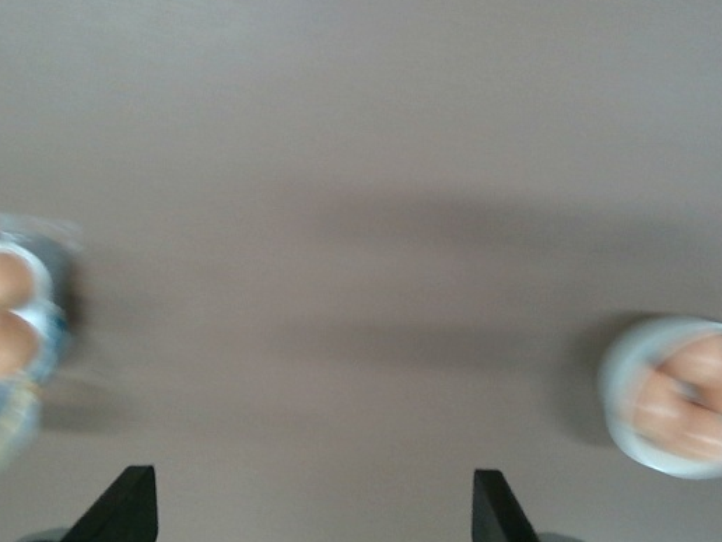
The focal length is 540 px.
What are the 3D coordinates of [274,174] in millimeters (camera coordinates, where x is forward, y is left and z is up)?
(368, 58, 65)

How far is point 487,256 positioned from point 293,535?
0.957ft

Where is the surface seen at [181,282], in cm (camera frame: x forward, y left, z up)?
(39.0, 13.0, -0.8)

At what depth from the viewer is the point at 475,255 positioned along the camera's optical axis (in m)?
0.39

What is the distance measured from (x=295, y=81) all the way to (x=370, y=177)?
0.08 metres

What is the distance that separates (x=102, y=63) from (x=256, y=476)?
0.33m

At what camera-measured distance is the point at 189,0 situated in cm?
33.4

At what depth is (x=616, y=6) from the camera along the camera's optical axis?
0.34 m

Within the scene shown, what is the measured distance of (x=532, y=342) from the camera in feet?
1.35

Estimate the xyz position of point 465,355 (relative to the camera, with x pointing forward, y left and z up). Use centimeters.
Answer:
(41.3, -7.9, -6.4)

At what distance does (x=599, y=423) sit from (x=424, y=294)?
0.604 feet

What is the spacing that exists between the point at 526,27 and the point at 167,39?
0.744 feet

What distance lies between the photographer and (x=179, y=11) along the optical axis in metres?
0.34

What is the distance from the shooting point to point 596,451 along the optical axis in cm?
44.2

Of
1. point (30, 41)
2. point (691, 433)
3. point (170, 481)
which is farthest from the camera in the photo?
point (170, 481)

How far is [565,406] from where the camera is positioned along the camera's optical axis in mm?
429

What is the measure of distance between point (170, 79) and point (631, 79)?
299 mm

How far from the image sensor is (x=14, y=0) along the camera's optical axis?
332 millimetres

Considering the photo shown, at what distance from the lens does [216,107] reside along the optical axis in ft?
1.16

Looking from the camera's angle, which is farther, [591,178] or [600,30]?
[591,178]

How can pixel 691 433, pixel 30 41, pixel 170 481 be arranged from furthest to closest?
pixel 170 481
pixel 691 433
pixel 30 41

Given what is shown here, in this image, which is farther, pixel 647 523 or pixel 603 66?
pixel 647 523

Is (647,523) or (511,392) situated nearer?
(511,392)
